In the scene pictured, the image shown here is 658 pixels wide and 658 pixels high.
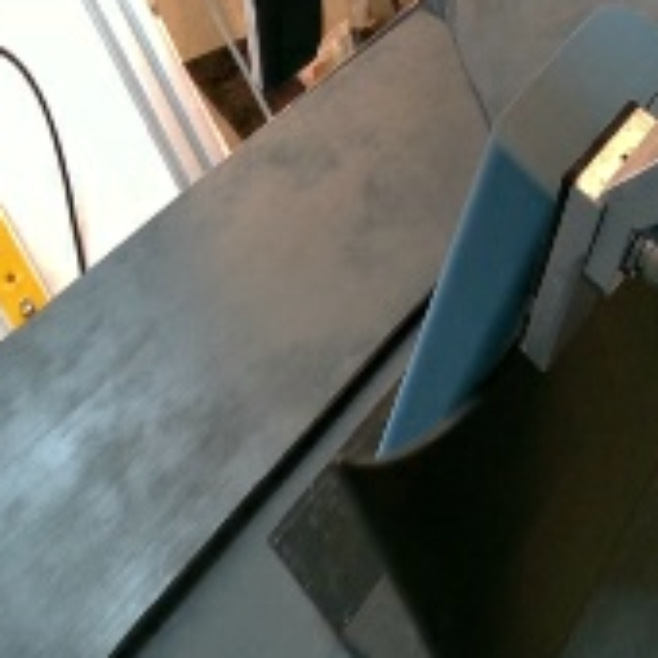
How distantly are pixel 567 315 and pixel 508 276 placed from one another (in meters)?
0.030

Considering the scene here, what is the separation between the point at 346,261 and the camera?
447 mm

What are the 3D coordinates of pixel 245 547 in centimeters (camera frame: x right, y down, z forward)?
(-4.6, 9.1, 34.4)

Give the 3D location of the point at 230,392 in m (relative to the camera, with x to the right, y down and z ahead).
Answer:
(-0.063, 0.031, 0.398)

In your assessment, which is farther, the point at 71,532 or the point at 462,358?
the point at 71,532

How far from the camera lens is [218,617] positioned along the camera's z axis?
30.7 cm

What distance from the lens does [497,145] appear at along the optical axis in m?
0.146

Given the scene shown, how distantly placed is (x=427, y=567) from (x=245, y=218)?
1.164 feet

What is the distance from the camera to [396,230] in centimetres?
45.8

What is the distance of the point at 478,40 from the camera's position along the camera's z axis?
0.543m

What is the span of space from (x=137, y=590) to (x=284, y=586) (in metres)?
0.101

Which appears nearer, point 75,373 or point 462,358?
point 462,358

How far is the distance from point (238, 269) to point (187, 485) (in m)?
0.133

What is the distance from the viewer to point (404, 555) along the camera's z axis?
0.144 m

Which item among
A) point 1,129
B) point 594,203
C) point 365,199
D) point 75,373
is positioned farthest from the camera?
point 1,129

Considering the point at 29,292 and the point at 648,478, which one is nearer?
the point at 648,478

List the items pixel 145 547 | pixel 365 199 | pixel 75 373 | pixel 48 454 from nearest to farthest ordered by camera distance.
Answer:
pixel 145 547 → pixel 48 454 → pixel 75 373 → pixel 365 199

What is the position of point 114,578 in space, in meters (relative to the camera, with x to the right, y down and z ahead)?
(-0.118, 0.103, 0.345)

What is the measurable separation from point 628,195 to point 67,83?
0.525 metres

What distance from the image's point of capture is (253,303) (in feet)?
1.418

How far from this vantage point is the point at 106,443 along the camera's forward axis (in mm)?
387

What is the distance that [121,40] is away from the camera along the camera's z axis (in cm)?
54.1

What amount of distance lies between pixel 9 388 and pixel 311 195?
23.6 cm
